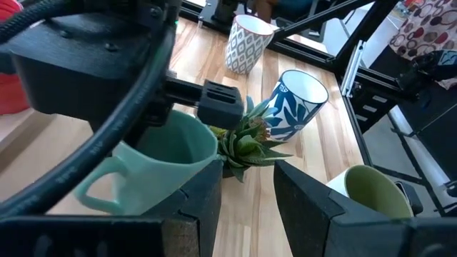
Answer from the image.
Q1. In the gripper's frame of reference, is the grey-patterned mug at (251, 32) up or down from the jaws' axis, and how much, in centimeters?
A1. The gripper should go 8.2 cm up.

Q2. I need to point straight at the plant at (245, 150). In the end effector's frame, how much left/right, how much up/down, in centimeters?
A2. Go 0.7 cm right and 5.7 cm down.

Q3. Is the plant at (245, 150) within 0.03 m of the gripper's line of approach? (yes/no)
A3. No.

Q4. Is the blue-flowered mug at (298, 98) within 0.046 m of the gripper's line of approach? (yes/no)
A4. No.

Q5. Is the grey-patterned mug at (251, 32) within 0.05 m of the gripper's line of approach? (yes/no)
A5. No.

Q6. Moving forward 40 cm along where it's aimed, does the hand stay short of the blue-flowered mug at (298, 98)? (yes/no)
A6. No.

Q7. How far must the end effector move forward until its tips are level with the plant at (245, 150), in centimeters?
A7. About 14.5 cm along the axis.

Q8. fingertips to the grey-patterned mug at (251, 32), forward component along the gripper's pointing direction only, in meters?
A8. Estimated 0.392 m.

